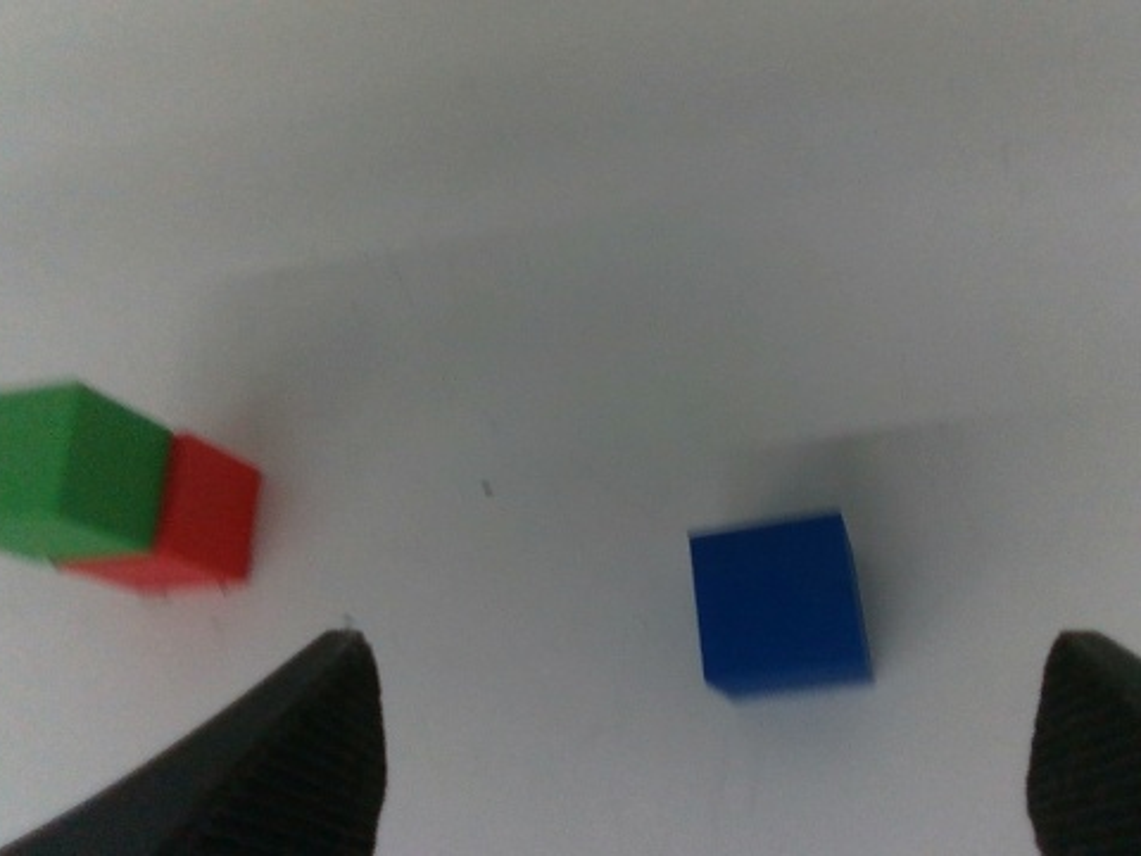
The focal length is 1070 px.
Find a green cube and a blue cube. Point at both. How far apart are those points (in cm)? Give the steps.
Green cube: at (48, 495), depth: about 35.0 cm
Blue cube: at (773, 569), depth: about 33.2 cm
Difference across the image: about 23.4 cm
Depth difference = 35.0 - 33.2 = 1.8 cm
Distance = sqrt(difference across the image^2 + depth difference^2) = sqrt(23.4^2 + 1.8^2) = 23.5 cm
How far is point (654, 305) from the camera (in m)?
0.45
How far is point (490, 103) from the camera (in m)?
0.51
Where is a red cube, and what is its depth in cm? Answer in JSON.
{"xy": [203, 545], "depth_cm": 41.2}
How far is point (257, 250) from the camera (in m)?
0.51
